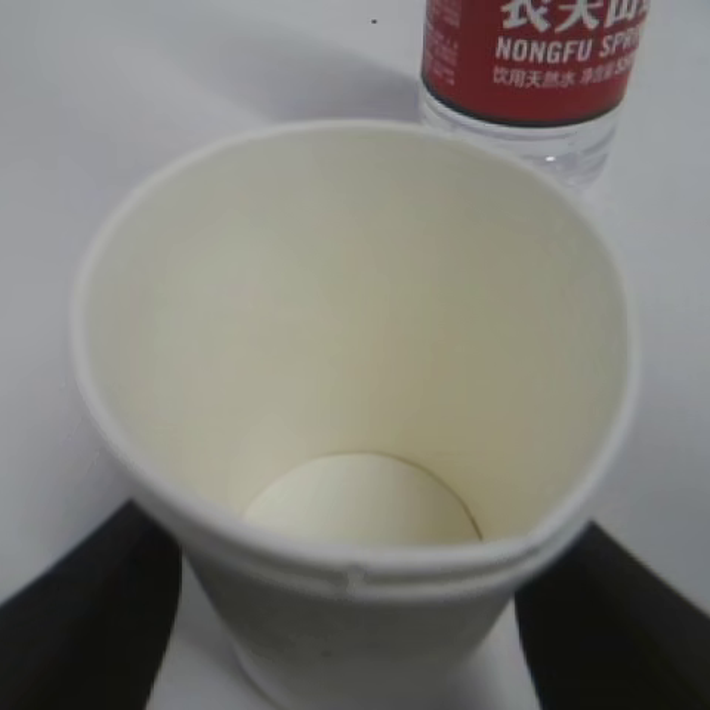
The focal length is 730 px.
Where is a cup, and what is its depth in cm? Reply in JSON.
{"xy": [358, 289], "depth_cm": 13.1}
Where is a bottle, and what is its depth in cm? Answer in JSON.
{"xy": [525, 77], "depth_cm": 19.9}
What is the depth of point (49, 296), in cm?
20.9
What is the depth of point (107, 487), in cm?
16.4
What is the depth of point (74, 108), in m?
0.284
